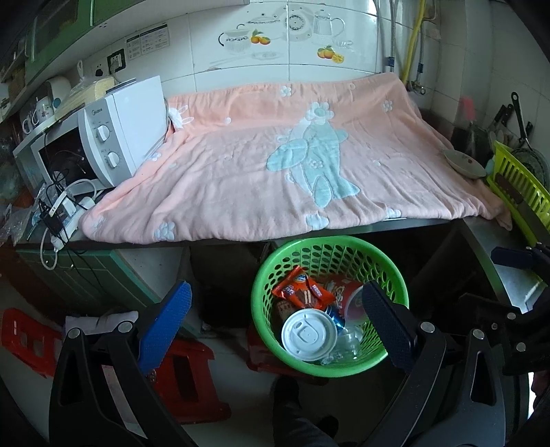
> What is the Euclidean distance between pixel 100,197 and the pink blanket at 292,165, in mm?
Straight line: 523 mm.
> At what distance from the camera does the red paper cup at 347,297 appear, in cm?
Around 35.4 cm.
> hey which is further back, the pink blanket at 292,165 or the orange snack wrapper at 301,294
It's the pink blanket.
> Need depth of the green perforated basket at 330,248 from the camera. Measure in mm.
Approximately 421 mm.
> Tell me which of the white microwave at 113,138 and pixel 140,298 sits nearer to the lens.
The white microwave at 113,138, it seems.
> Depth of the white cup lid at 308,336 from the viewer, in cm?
It's about 32.9 cm away.
